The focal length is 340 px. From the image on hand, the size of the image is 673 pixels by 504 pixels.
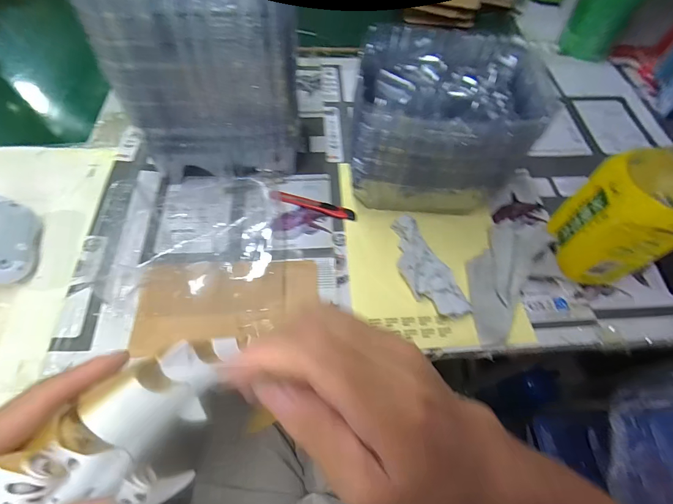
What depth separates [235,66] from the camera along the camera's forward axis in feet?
1.17

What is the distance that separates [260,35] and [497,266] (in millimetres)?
372

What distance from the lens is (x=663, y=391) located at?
1.380 feet

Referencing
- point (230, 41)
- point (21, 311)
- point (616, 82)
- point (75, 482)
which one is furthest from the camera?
point (616, 82)

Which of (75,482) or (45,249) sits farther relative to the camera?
(45,249)

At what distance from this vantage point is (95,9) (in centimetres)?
30.3

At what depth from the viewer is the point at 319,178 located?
509 millimetres

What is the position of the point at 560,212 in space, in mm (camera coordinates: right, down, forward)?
(279, -49, 430)

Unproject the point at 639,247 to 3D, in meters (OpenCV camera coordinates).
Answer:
(0.312, -0.005, 0.354)

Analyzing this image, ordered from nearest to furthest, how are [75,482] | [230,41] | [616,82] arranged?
[75,482] → [230,41] → [616,82]

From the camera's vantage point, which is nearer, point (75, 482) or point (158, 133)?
point (75, 482)

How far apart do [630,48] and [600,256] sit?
630mm

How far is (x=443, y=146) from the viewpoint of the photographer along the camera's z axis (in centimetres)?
37.9

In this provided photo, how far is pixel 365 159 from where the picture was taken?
409 millimetres

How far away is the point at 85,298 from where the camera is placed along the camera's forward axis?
1.294 feet

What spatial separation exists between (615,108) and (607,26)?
7.02 inches

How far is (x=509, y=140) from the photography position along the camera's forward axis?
1.241 feet

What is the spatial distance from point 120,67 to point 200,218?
18.7cm

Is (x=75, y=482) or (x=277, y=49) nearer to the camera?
(x=75, y=482)

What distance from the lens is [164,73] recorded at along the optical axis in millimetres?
352

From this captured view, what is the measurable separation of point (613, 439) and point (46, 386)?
0.60 meters

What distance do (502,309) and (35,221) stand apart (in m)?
0.58

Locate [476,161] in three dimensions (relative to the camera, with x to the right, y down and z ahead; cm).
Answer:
(16.1, -10.4, 39.8)
